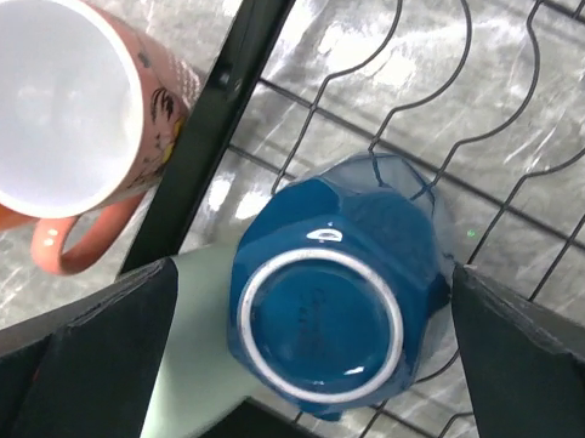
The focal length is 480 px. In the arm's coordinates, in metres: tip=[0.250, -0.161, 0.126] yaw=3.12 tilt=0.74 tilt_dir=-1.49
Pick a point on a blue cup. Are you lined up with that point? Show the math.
Blue cup: pixel (334, 300)
Spot straight below the gripper: (313, 275)
Error right in the picture ≈ 0.008 m
Error up in the picture ≈ -0.004 m
Picture right, in the arm's axes = (cos(yaw), sin(yaw)) = (cos(3.12), sin(3.12)) = (-1.000, 0.022)
Picture up, in the arm's axes = (-sin(yaw), cos(yaw)) = (-0.022, -1.000)
Move = error right × picture right + error up × picture up = 0.008 × (-1.000, 0.022) + (-0.004) × (-0.022, -1.000) = (-0.008, 0.004) m
Goal = tip + move = (0.250, -0.161) + (-0.008, 0.004) = (0.242, -0.157) m
Length of the move = √((-0.008)² + 0.004²) = 0.009 m
Lined up (within 0.02 m)? 0.009 < 0.02, so yes
